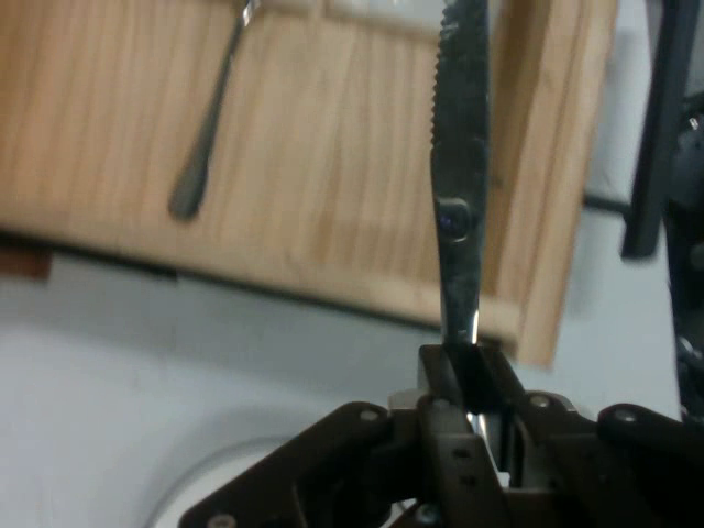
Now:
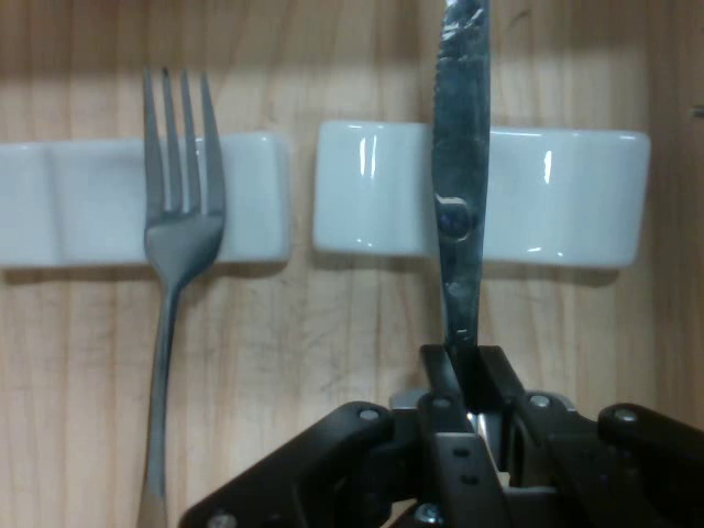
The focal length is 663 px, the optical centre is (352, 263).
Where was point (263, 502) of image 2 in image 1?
on the gripper
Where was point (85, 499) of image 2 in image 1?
[171, 115]
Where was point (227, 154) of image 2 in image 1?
out of view
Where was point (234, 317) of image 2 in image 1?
[280, 33]
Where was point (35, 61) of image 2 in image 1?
out of view
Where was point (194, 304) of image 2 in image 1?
[258, 21]
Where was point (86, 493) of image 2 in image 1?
[173, 112]
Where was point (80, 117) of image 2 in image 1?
out of view
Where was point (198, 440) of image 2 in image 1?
[244, 96]
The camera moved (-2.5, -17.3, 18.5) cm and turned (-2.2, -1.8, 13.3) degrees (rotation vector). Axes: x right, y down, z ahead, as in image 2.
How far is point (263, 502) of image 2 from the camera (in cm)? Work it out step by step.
Same point in image 1: it moves with the camera, so can't triangulate
Depth ≈ 10.4 cm
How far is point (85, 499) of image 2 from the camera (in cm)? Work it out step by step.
Same point in image 1: (171, 115)
Lens distortion: small
With the camera's turn undone = (171, 115) rotated by (2.2, 1.8, -13.3) degrees = (160, 133)
Shift in y = 133 − 499 = -366 px
Pixels from centre = 133 − 263 = -130 px
Depth = (focal length × move down − pixels from centre × move ahead) ÷ shift = (663 × (-17.3) − (-130) × 18.5) ÷ (-366) = (-11469.9 − (-2405)) ÷ (-366) = -9064.9 ÷ (-366) = 24.8 cm
